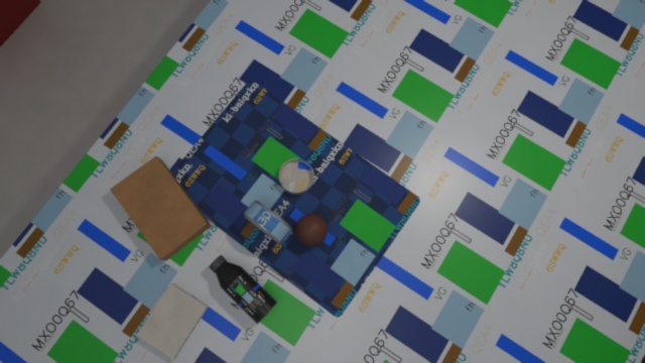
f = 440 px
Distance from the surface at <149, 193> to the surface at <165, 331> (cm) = 23.9 cm
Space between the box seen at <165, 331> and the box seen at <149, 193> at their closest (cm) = 4.1 cm
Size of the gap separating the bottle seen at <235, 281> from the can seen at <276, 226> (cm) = 6.9 cm
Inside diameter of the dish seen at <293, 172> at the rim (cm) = 6.2 cm
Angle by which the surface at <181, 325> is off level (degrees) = 0 degrees
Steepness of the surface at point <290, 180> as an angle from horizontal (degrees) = 0 degrees
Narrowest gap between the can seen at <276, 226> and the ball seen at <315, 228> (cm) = 0.6 cm
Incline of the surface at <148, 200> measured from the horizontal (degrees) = 0 degrees
